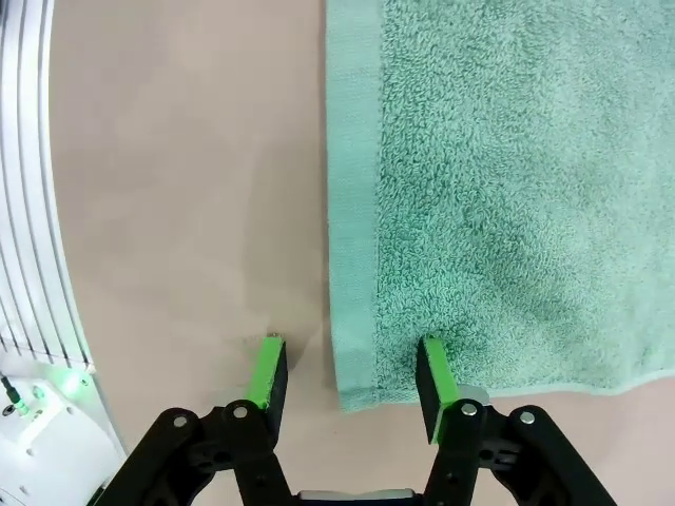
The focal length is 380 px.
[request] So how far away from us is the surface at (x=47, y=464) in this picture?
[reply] 270 millimetres.
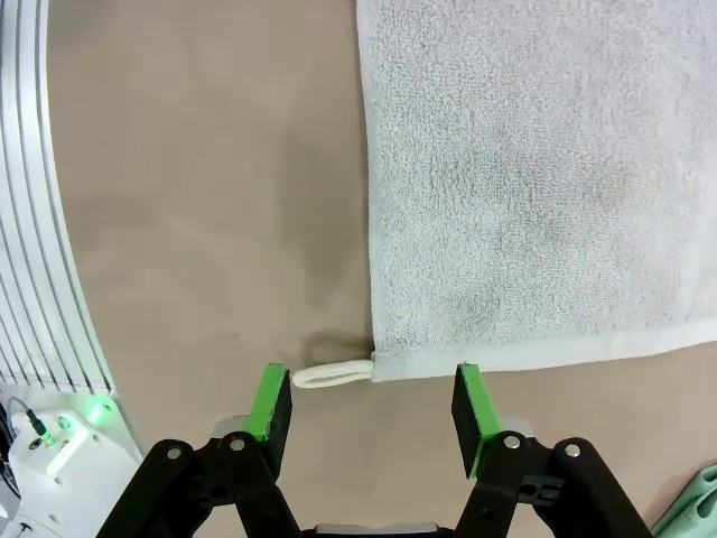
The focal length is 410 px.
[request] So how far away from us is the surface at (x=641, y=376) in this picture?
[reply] 195 millimetres.
